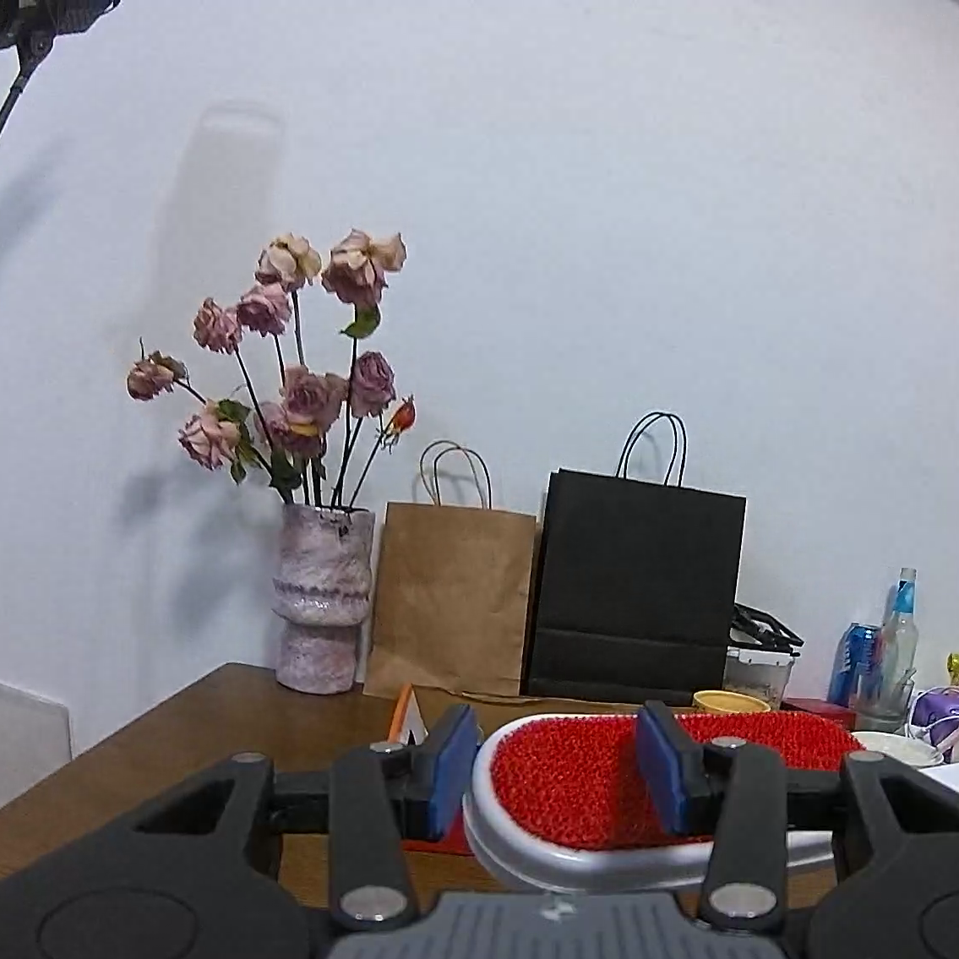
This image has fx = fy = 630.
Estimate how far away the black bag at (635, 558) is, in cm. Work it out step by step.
Real size: about 26.4 cm
Opposite edges: (539, 545), (738, 572)
Apparent size = sqrt((738 - 539)^2 + (572 - 545)^2) = 201 px
Depth = focal length * real size / apparent size = 630 * 26.4 / 201 = 82.7 cm
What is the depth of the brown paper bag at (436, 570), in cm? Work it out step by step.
Real size: about 21.2 cm
Opposite edges: (378, 564), (530, 581)
Apparent size = sqrt((530 - 378)^2 + (581 - 564)^2) = 153 px
Depth = focal length * real size / apparent size = 630 * 21.2 / 153 = 87.3 cm
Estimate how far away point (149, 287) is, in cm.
80.6
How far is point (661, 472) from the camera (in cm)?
91.0
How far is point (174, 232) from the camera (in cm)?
80.2
